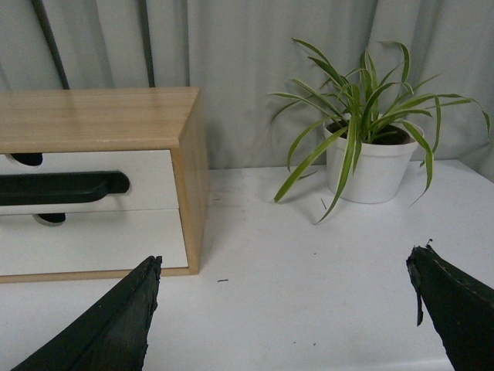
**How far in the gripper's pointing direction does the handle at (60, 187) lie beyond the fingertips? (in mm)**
209 mm ahead.

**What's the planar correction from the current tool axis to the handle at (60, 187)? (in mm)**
It's 210 mm left and 93 mm down.

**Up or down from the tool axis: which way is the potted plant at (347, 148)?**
Go down.

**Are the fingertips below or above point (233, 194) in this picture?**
The fingertips appear below point (233, 194) in the picture.

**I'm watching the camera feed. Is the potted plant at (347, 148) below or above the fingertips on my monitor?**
In the image, the potted plant at (347, 148) is above the fingertips.

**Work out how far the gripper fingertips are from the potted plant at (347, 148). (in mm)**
433 mm from the fingertips.

